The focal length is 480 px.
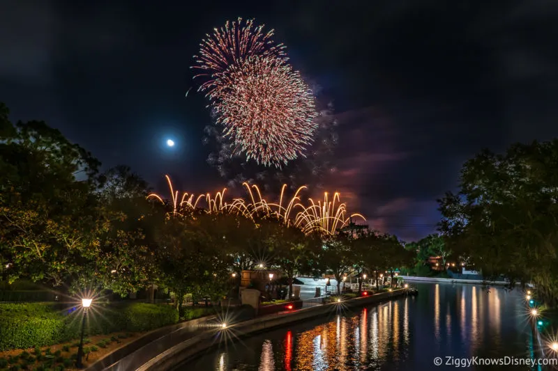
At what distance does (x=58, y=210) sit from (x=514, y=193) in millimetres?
28454

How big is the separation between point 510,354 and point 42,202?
27.1m

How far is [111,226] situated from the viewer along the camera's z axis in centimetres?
2544

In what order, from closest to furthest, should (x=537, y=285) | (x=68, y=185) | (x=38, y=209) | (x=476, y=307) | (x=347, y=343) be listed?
(x=38, y=209), (x=68, y=185), (x=347, y=343), (x=537, y=285), (x=476, y=307)

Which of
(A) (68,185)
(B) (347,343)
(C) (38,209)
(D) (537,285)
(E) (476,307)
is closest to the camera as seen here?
(C) (38,209)

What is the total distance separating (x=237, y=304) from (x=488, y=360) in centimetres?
1853

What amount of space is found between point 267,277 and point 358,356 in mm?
22414

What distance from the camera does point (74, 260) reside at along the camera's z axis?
2430 centimetres

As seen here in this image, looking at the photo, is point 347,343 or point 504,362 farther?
point 347,343

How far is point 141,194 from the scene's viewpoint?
200ft

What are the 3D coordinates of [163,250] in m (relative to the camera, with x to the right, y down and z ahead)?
(-7.53, 4.23, 31.41)

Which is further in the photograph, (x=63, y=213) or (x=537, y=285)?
(x=537, y=285)

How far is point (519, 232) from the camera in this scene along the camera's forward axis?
28781mm

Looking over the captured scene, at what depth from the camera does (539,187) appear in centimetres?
2938

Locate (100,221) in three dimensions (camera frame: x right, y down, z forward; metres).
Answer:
(-8.36, 1.69, 22.50)

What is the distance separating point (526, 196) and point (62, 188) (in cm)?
2687

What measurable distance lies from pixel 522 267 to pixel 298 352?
18257mm

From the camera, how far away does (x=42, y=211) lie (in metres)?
22.3

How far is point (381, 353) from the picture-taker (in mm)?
28766

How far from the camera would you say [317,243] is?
221 feet

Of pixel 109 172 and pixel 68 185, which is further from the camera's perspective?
pixel 109 172

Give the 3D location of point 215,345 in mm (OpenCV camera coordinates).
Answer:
(-3706, 9316, 27969)

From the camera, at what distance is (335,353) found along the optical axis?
2820cm
